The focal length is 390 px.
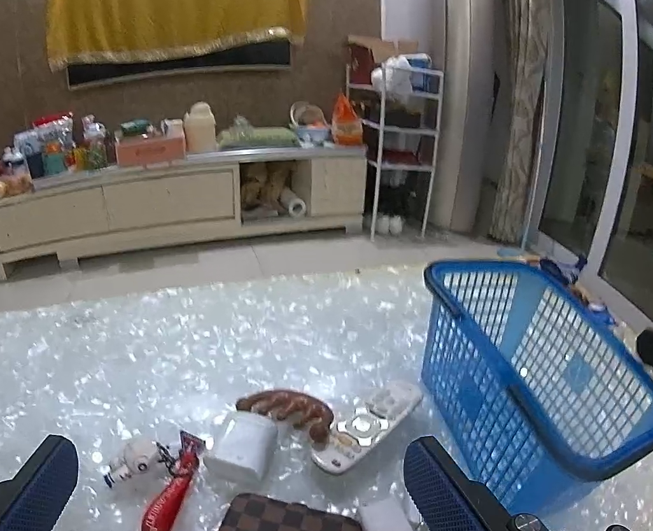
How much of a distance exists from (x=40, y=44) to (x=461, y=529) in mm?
2157

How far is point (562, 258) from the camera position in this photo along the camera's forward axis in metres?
2.02

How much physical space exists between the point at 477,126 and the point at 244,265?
1.43 m

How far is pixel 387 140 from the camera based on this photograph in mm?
1943

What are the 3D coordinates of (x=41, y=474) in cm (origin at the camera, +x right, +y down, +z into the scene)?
(-6.7, 4.9, 6.5)

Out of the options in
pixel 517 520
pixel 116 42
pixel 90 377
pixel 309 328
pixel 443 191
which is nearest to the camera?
pixel 517 520

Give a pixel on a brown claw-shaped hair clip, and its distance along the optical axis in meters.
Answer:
(291, 409), 0.358 meters

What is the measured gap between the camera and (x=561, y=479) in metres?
0.20

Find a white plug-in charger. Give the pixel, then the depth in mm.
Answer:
(387, 530), 247 mm

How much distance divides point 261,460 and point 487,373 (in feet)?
0.66

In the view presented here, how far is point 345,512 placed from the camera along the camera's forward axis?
28.4cm

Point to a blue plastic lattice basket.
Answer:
(535,388)

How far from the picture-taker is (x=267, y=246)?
177.4cm

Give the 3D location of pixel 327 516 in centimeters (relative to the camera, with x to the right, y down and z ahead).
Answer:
(0.9, 19.2, 26.1)

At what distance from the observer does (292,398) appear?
37.4 centimetres

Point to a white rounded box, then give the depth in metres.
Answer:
(241, 450), 0.297 metres

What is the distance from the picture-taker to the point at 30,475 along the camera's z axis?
0.206 ft

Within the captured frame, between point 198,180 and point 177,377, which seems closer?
point 177,377

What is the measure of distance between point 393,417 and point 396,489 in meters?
0.07

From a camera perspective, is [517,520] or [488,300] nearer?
[517,520]

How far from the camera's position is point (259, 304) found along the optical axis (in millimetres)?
555

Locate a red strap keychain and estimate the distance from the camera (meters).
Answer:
[170, 500], 0.247 meters

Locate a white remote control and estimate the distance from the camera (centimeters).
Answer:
(367, 428), 34.0 centimeters
